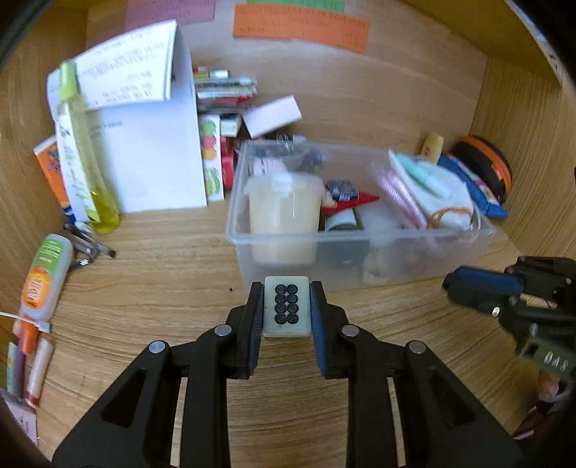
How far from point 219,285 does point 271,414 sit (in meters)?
0.12

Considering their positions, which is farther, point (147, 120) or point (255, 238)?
point (147, 120)

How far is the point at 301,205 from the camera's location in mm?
162

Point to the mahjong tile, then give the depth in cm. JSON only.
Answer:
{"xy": [286, 307], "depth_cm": 11.1}

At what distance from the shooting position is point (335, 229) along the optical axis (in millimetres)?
183

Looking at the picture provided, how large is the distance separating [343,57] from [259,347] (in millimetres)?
383

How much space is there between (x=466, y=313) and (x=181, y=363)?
261 mm

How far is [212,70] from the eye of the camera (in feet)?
0.75

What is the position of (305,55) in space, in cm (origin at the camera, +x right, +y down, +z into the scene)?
(2.6, -26.9, 25.4)

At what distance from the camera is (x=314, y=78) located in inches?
11.11

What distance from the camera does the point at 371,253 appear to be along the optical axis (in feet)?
0.50

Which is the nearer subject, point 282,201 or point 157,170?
point 282,201

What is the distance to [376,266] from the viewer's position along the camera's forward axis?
167mm

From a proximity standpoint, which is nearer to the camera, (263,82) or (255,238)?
(255,238)

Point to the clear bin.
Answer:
[414,259]

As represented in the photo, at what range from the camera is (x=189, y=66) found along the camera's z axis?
143mm

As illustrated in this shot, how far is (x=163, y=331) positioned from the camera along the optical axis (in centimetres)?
14.5

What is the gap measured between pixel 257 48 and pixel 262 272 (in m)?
0.31

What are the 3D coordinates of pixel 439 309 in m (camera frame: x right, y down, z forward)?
(0.155, 0.077, 0.178)
